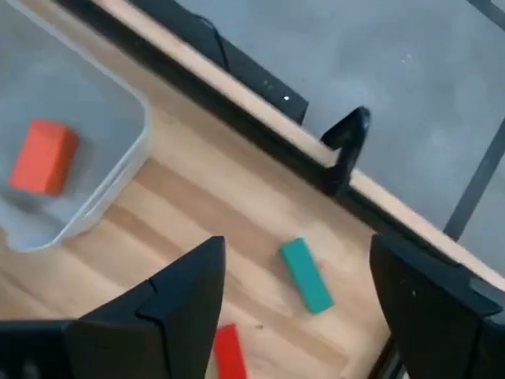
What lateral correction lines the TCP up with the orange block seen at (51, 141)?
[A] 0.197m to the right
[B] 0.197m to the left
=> B
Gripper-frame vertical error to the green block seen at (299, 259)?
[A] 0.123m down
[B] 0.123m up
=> A
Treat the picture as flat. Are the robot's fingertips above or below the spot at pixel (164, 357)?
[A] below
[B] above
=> B
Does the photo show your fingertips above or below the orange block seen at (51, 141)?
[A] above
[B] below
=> B
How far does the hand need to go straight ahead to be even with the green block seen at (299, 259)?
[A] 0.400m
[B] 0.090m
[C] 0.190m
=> C
